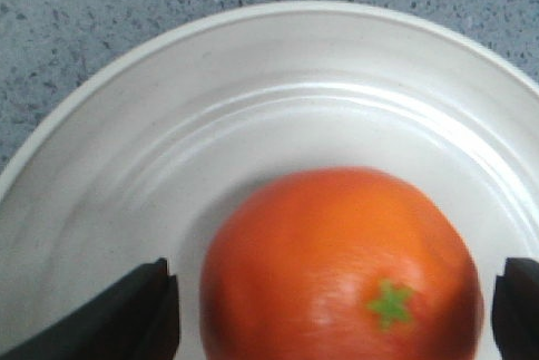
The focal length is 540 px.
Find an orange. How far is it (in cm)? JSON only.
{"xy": [339, 309], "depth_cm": 11.1}
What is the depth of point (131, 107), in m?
0.152
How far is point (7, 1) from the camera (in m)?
0.170
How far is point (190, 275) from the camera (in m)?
0.163
